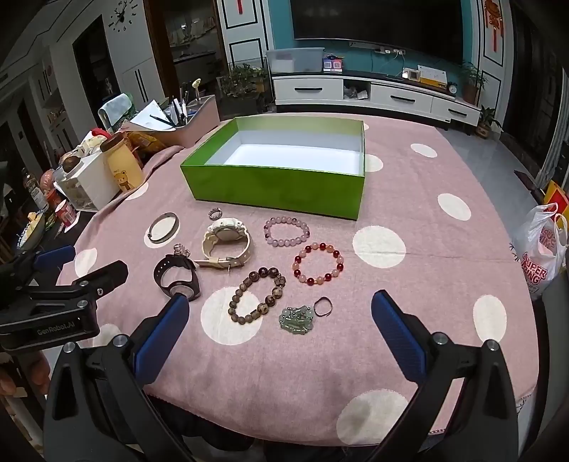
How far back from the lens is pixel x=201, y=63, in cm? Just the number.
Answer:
267.3
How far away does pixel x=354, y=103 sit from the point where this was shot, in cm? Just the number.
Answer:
160.5
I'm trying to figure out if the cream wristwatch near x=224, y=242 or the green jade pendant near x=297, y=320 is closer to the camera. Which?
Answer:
green jade pendant
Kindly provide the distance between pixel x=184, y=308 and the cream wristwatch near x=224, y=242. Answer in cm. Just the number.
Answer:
19.5
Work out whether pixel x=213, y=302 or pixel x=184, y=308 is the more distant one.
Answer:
pixel x=213, y=302
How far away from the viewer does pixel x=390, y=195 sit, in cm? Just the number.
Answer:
32.4
